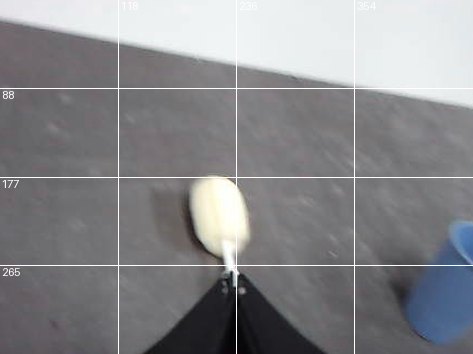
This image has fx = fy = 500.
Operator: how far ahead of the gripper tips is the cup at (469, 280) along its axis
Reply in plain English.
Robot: The approach-axis offset between the TCP and the cup at (469, 280) is 0.266 m.
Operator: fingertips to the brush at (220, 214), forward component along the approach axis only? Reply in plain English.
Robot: Counting only the direction the gripper points, the brush at (220, 214) is ahead of the jaw tips by 0.292 m.
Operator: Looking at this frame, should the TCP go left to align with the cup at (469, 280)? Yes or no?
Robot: no
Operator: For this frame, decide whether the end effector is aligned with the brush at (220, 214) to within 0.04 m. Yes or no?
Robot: no
